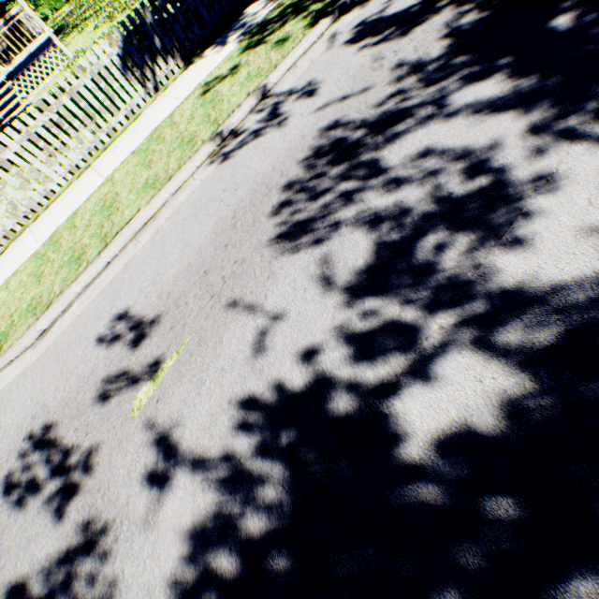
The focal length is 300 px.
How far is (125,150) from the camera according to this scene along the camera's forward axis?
20.1 ft

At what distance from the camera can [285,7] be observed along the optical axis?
20.3 feet

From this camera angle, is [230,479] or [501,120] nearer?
[230,479]

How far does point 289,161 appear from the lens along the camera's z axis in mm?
4004

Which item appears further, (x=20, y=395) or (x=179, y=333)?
(x=20, y=395)

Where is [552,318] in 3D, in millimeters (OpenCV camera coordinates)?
(1732, 131, 2049)

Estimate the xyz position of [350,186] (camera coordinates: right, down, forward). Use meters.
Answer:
(0.57, -1.26, 3.35)

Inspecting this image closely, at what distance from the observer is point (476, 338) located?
217cm

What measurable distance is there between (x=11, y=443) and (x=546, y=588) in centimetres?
518

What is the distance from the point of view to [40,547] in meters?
2.82

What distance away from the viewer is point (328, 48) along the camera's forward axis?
4.99m

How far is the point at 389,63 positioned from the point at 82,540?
6435 mm

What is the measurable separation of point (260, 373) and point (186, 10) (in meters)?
8.37

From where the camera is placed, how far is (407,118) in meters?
3.49

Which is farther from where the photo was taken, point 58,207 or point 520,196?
point 58,207

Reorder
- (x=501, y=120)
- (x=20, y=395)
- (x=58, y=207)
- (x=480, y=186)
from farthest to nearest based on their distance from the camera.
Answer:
(x=58, y=207) → (x=20, y=395) → (x=501, y=120) → (x=480, y=186)

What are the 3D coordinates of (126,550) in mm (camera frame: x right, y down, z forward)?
(-1434, 2086, 2486)

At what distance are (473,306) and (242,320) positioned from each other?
2.08 m

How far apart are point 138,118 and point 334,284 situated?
21.9 feet

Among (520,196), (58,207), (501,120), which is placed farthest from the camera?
(58,207)

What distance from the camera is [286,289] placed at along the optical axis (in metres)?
3.05

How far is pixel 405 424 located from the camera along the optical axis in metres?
2.11

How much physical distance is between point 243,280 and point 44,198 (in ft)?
20.2
